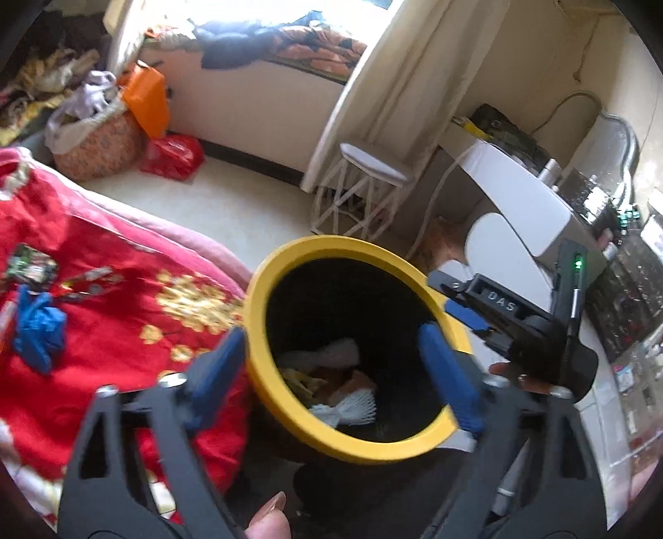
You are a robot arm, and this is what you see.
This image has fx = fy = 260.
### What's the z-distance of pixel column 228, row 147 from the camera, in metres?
1.302 metres

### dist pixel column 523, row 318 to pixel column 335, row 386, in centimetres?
33.1 centimetres

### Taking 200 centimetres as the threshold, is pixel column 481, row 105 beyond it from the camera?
No

